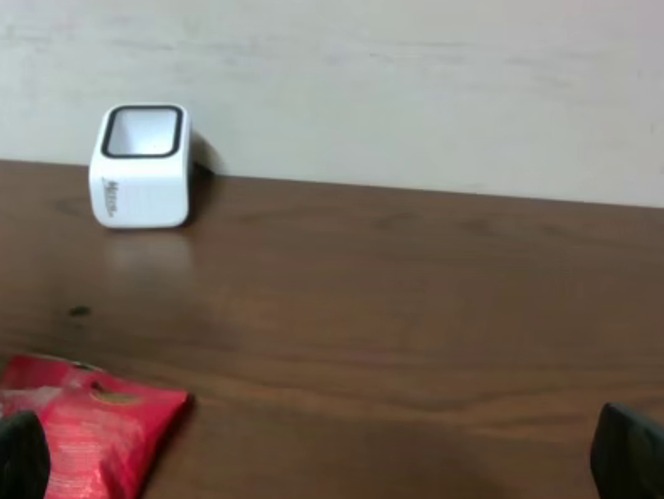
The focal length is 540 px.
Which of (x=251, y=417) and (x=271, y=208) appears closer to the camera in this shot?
(x=251, y=417)

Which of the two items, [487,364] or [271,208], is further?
[271,208]

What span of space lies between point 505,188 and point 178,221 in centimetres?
35.0

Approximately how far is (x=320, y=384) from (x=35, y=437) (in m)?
0.26

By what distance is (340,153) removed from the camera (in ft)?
1.96

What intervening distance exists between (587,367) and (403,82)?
0.33 m

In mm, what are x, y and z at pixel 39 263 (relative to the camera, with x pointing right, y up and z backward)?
(-245, -12, -443)

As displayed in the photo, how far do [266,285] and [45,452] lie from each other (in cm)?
33.6

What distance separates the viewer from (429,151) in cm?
58.7

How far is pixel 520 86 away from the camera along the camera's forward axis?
0.55m

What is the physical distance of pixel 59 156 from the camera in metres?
0.63

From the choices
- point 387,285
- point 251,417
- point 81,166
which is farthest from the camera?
point 81,166

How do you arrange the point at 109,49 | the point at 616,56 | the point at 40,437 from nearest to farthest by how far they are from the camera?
1. the point at 40,437
2. the point at 616,56
3. the point at 109,49

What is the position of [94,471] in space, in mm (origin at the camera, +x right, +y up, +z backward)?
(-107, -100, -237)

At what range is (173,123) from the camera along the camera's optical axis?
522 mm

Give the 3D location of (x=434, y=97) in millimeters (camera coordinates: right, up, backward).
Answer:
(104, 154, -559)

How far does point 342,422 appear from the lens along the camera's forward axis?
12.20 inches

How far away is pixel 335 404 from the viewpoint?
323 mm

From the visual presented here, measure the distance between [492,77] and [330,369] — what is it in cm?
35.3

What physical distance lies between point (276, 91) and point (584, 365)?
390 millimetres

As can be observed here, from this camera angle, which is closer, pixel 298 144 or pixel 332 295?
pixel 332 295

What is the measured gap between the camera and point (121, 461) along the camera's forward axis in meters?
0.25

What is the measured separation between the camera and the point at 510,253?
0.49 m
